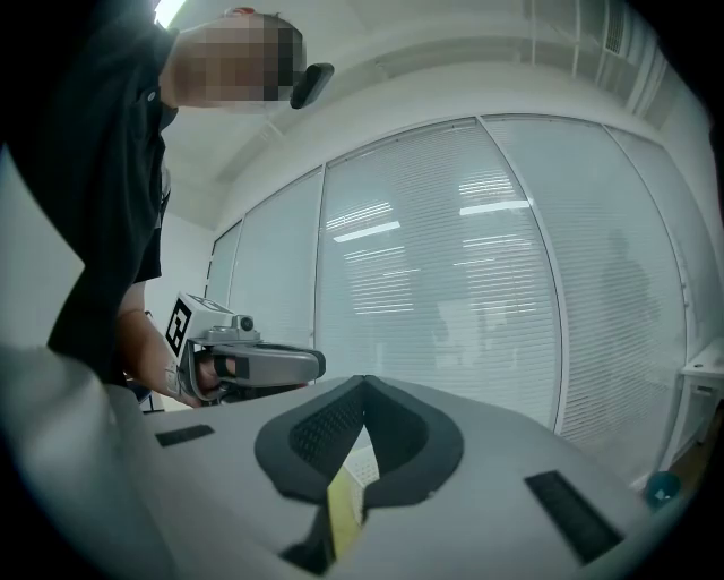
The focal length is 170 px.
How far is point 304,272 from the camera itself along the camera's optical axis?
3.164ft

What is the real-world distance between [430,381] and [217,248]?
271.7 centimetres

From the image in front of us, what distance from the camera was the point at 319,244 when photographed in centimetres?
96.4

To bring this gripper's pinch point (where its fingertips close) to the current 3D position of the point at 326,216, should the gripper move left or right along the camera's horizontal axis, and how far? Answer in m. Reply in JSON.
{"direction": "left", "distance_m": 0.232}

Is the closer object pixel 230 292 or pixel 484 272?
pixel 484 272

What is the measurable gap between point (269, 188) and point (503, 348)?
2.116m

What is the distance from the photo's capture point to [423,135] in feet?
2.715

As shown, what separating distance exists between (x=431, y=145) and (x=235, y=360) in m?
1.234

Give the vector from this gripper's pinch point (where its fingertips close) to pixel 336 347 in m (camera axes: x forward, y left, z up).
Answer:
(0.688, 0.131, -0.227)

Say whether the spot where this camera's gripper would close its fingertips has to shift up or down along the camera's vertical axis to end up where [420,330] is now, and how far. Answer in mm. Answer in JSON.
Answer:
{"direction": "down", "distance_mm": 113}

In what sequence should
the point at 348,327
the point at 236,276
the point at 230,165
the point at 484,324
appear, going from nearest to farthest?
1. the point at 484,324
2. the point at 348,327
3. the point at 236,276
4. the point at 230,165

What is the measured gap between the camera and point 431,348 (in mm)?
630

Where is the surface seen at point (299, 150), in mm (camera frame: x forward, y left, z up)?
(1367, 657, 1387)

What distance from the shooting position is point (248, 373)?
127 mm

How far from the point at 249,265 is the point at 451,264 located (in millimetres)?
1479

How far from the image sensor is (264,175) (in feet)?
5.252

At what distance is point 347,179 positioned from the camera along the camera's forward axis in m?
0.990

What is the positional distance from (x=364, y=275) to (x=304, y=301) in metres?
0.378

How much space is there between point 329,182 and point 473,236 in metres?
0.964

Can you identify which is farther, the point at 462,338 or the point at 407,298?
the point at 407,298

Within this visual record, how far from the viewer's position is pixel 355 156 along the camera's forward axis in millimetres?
1016

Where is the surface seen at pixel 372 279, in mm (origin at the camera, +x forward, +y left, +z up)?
(786, -35, 46)

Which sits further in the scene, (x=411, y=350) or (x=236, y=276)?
(x=236, y=276)

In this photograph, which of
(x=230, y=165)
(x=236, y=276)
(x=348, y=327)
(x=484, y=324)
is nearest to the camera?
(x=484, y=324)

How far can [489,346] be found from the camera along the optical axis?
545 mm

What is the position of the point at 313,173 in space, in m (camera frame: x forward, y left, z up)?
(1.163, 0.401, 0.903)

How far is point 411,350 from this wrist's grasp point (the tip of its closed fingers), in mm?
618
